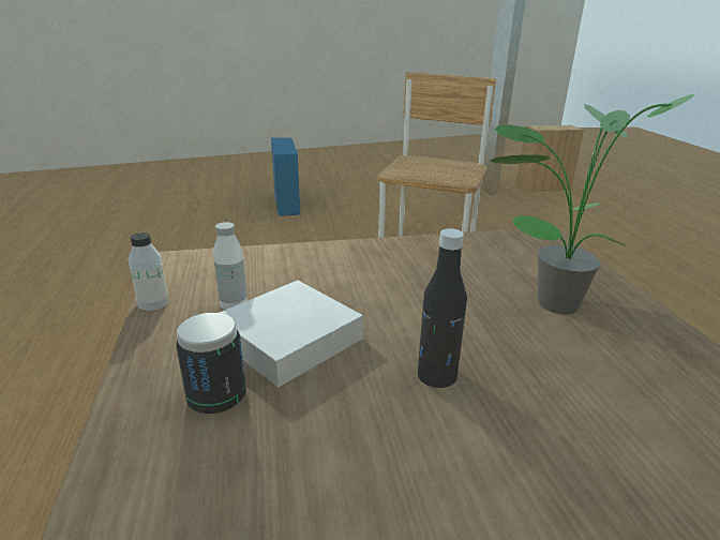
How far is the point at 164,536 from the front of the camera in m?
0.523

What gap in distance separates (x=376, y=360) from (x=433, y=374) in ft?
0.339

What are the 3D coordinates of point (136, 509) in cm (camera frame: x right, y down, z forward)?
(-23.6, 25.5, 55.2)

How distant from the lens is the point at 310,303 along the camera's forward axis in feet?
2.757

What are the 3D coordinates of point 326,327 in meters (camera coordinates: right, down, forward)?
(-0.051, 0.089, 0.778)

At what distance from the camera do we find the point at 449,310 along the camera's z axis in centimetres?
66.3

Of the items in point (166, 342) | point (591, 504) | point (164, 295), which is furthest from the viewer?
point (164, 295)

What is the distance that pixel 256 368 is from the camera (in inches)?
29.70

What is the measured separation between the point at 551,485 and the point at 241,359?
0.416 meters

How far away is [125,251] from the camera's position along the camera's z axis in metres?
2.539

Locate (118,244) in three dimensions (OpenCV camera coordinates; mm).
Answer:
(-1204, -125, 2604)

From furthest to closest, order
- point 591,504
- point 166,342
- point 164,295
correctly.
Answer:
1. point 164,295
2. point 166,342
3. point 591,504

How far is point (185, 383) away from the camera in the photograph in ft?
2.168

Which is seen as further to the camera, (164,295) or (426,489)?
(164,295)

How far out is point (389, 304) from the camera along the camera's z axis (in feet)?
3.052

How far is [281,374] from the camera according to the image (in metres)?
0.719

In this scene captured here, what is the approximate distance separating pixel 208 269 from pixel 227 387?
43.7cm

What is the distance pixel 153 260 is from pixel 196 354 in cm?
30.8

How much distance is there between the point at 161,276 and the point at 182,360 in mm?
300

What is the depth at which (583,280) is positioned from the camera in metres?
0.858

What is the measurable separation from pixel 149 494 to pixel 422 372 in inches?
14.65
